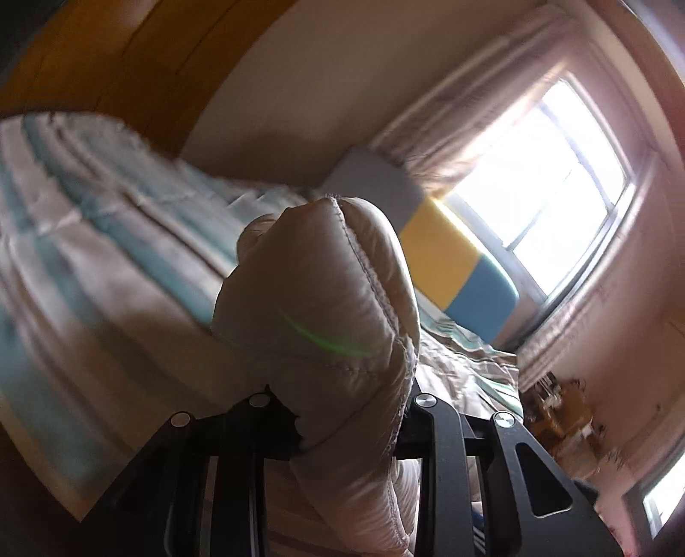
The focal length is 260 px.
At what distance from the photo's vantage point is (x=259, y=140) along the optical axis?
127.5cm

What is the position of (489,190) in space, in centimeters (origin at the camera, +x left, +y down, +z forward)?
(-83.6, -55.0, 128.7)

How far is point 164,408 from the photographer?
152 mm

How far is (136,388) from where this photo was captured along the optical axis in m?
0.144

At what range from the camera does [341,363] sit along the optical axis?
0.244ft

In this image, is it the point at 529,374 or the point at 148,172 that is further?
the point at 529,374

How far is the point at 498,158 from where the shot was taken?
1.202 m

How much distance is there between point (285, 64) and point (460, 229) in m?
1.330

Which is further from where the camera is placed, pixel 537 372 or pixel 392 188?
pixel 537 372

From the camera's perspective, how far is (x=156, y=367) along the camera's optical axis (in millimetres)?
172

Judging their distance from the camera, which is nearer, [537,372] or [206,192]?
[206,192]

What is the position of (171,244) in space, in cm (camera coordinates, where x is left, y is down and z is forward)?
(22.7, -5.5, 29.3)

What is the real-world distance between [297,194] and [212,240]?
63.0 centimetres

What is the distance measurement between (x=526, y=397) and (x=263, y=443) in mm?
1986

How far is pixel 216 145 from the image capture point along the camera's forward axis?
1310mm

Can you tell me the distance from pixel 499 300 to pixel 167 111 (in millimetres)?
2010

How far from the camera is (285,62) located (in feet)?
3.564

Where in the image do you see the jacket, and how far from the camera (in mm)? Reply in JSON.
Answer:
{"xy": [326, 291], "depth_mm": 75}
